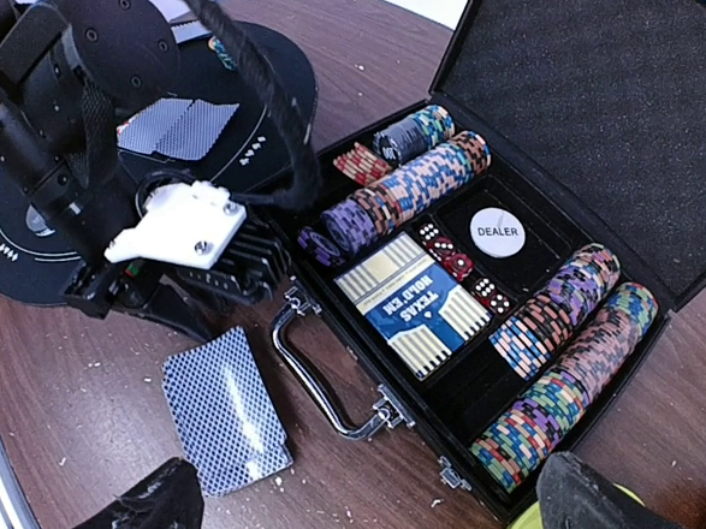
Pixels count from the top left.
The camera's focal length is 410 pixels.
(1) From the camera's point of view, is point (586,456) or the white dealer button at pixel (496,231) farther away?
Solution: The white dealer button at pixel (496,231) is deeper.
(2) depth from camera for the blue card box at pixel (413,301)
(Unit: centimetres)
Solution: 27 cm.
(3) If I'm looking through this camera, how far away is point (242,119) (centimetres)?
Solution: Around 40 cm.
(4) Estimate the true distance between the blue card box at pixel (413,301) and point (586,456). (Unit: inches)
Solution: Somewhere around 7 in.
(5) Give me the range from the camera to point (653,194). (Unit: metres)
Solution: Depth: 0.25 m.
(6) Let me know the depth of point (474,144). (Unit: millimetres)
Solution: It's about 317 mm away.
